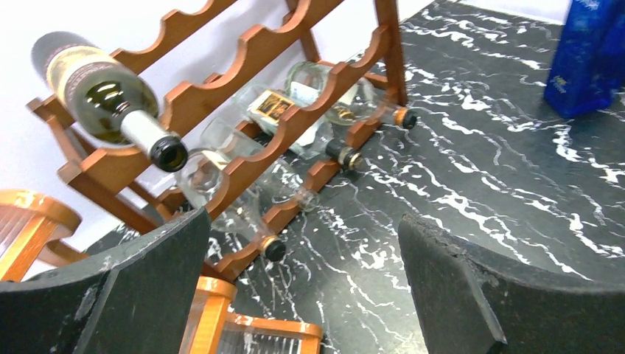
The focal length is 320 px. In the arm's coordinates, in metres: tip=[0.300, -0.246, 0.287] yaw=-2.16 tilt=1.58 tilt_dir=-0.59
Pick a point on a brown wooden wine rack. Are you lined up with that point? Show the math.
Brown wooden wine rack: at (98, 175)
Where the gripper would land, going straight down: (378, 348)
Offset right in the picture: about -0.191 m
Offset up in the picture: about 0.095 m
Picture right, in the arm's axes = (cos(yaw), sin(yaw)) = (cos(-2.16), sin(-2.16)) = (-0.556, -0.831)
Picture up, in the arm's axes = (-sin(yaw), cos(yaw)) = (0.831, -0.556)
Move = offset right * picture right + offset up * picture up = -0.191 * (-0.556, -0.831) + 0.095 * (0.831, -0.556) = (0.185, 0.106) m
New position = tip + move = (0.300, -0.246) + (0.185, 0.106) = (0.485, -0.140) m
Distance to move = sqrt(0.185^2 + 0.106^2) = 0.213 m
Lined up (within 0.02 m)? 0.213 >= 0.02, so no
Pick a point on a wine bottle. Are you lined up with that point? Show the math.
Wine bottle: at (105, 95)
Where the gripper would land, going straight down: (378, 348)
Offset right in the picture: about -0.190 m
Offset up in the picture: about 0.166 m
Picture right, in the arm's axes = (cos(yaw), sin(yaw)) = (cos(-2.16), sin(-2.16)) = (-0.556, -0.831)
Picture up, in the arm's axes = (-sin(yaw), cos(yaw)) = (0.831, -0.556)
Move = offset right * picture right + offset up * picture up = -0.190 * (-0.556, -0.831) + 0.166 * (0.831, -0.556) = (0.244, 0.066) m
New position = tip + move = (0.300, -0.246) + (0.244, 0.066) = (0.544, -0.180) m
Distance to move = sqrt(0.244^2 + 0.066^2) = 0.253 m
Lined up (within 0.02 m)? 0.253 >= 0.02, so no
